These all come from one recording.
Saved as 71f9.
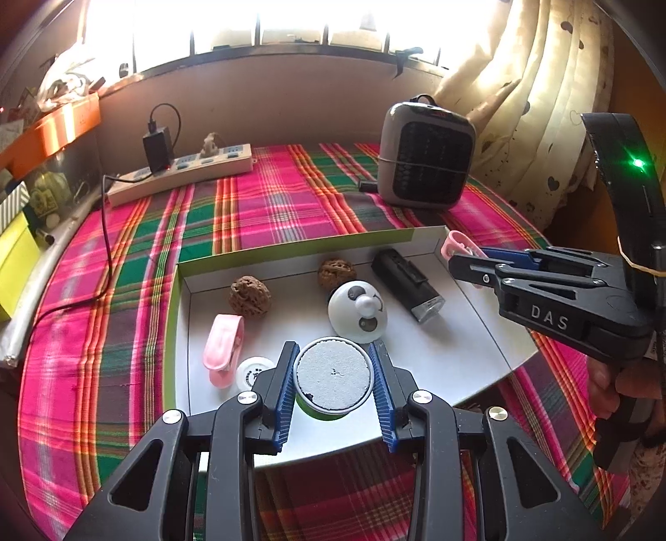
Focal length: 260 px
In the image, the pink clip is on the right.
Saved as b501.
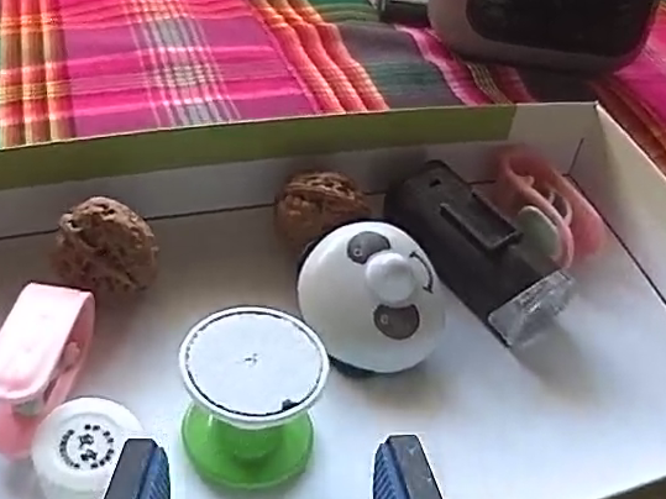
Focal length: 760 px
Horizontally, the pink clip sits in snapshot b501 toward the left.
